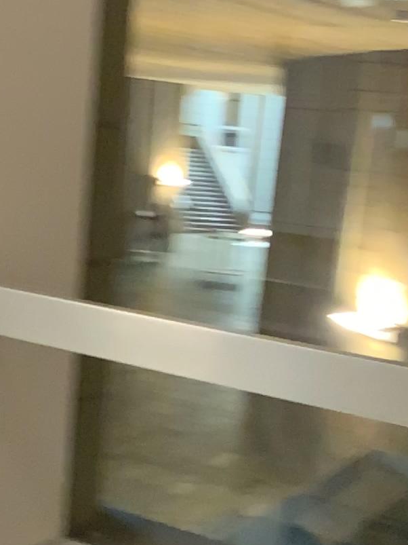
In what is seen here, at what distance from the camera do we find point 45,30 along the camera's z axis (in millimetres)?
2901

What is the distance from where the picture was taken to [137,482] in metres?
3.52

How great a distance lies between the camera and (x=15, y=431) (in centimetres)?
303

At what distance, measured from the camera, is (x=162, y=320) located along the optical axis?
99.4 inches

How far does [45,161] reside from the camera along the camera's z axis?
297 centimetres

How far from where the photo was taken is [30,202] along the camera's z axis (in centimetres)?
295

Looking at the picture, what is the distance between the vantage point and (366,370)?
224cm

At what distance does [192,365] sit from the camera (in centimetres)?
242

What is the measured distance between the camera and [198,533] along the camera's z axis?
130 inches
